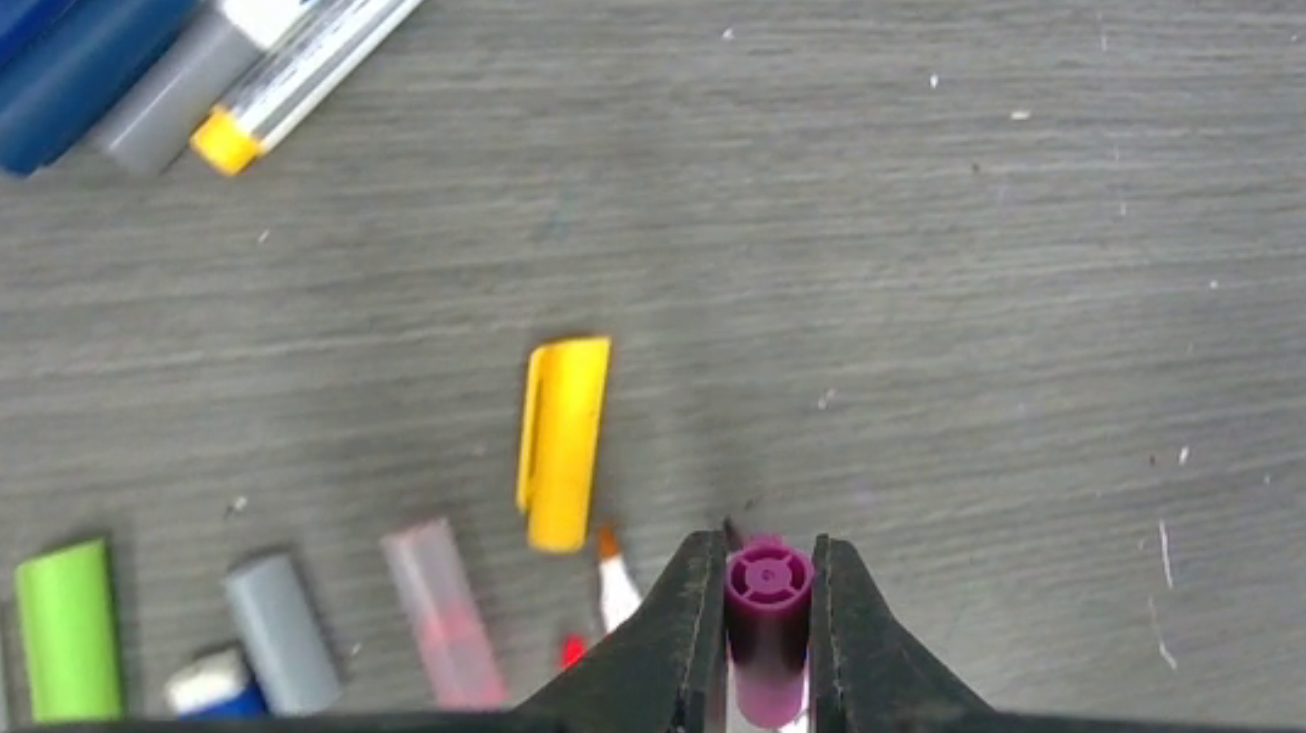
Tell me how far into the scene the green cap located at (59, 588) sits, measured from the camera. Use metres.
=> Relative to the camera, the green cap located at (59, 588) sits at a depth of 0.162 metres.
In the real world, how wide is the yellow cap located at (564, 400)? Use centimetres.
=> Side to side, the width of the yellow cap located at (564, 400) is about 1.5 centimetres.
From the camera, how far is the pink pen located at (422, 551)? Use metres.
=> From where the picture was taken, the pink pen located at (422, 551) is about 0.179 metres away.
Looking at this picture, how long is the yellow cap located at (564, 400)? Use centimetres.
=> End to end, the yellow cap located at (564, 400) spans about 4.2 centimetres.
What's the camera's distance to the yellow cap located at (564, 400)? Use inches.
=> Seen from the camera, the yellow cap located at (564, 400) lies at a depth of 7.2 inches.
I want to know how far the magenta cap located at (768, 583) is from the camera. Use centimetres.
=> From the viewpoint of this photo, the magenta cap located at (768, 583) is 12.5 centimetres away.
